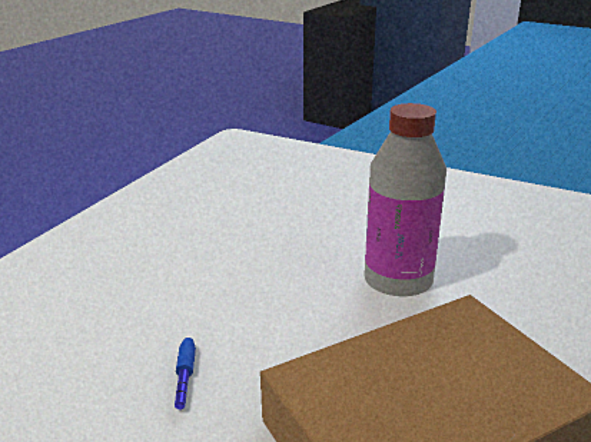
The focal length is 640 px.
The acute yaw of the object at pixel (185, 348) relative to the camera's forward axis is 3°.
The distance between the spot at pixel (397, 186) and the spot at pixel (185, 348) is 0.174 metres.
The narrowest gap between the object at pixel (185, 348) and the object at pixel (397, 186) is 0.141 metres.
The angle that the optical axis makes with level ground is 28°.
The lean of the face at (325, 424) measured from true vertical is 90°.
